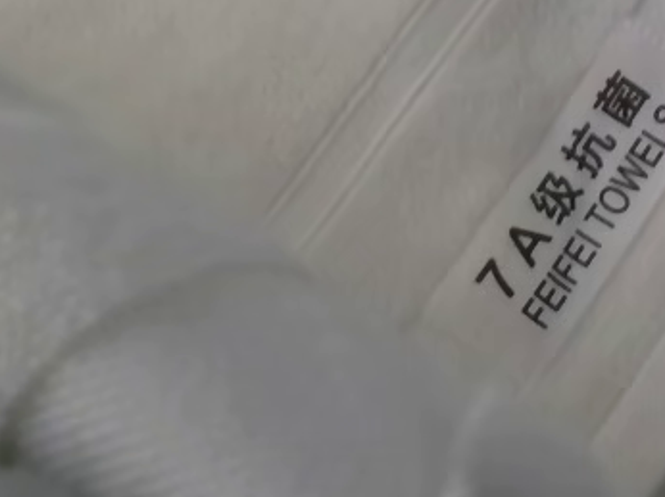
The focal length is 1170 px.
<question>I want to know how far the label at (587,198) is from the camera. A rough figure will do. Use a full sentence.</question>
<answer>The label at (587,198) has a depth from the camera of 270 mm.</answer>
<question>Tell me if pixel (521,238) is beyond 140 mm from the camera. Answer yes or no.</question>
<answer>Yes.</answer>
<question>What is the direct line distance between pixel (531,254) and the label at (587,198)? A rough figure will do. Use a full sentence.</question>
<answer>As the crow flies, pixel (531,254) to the label at (587,198) is 18 mm.</answer>
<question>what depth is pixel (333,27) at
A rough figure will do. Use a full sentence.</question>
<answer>The distance between the lens and pixel (333,27) is 277 mm.</answer>
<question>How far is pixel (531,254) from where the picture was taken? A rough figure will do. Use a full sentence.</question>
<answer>Seen from the camera, pixel (531,254) lies at a depth of 269 mm.</answer>
